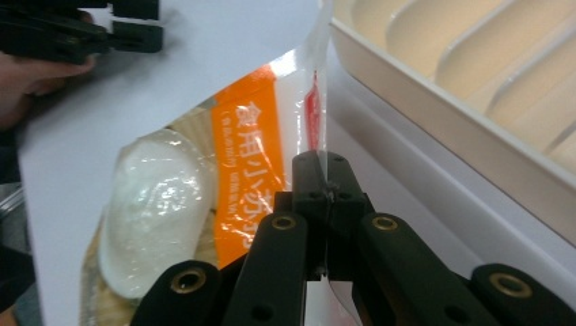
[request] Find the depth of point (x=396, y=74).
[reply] ~0.136 m
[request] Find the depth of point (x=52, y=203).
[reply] ~0.232 m
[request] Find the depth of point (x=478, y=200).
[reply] ~0.146 m
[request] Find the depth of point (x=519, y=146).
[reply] ~0.101 m
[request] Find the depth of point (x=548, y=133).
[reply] ~0.151 m
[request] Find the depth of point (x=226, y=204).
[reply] ~0.178 m
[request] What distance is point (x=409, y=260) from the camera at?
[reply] ~0.060 m
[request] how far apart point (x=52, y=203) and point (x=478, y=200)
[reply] ~0.295 m
